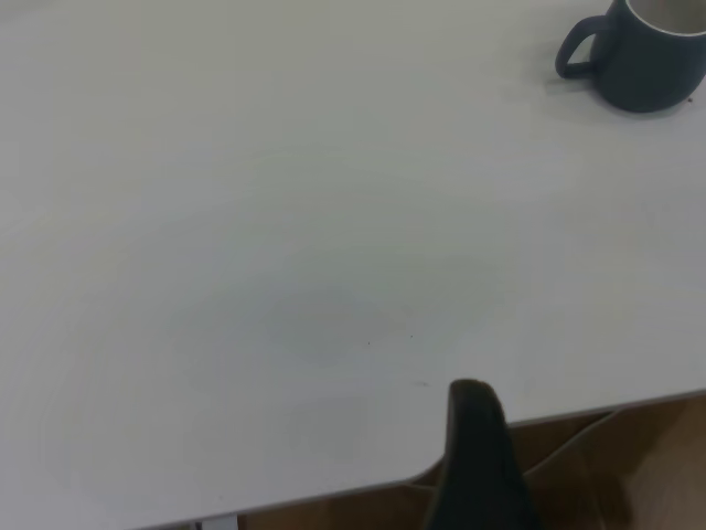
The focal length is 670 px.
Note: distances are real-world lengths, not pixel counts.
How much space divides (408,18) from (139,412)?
16.41 inches

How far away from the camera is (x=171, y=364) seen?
486 mm

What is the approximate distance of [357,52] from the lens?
610mm

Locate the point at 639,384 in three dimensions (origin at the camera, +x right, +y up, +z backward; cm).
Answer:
(19.5, -7.8, -47.8)

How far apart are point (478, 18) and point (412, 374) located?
0.348 metres

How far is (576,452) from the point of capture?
1331 millimetres

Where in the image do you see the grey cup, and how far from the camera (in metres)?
(645, 55), 0.509 metres

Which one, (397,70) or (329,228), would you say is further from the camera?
(397,70)

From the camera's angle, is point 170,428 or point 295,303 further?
point 295,303

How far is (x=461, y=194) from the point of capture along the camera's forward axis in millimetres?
546

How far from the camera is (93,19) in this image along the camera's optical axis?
62.8 centimetres

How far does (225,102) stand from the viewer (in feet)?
1.927

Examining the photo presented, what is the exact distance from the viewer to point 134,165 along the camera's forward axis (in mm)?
560

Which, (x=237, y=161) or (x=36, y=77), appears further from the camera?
(x=36, y=77)

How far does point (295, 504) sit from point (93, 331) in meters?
0.194

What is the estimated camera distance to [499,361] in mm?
486

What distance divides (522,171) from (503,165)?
1.6cm

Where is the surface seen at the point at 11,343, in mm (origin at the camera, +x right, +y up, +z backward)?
(-252, -51, -494)
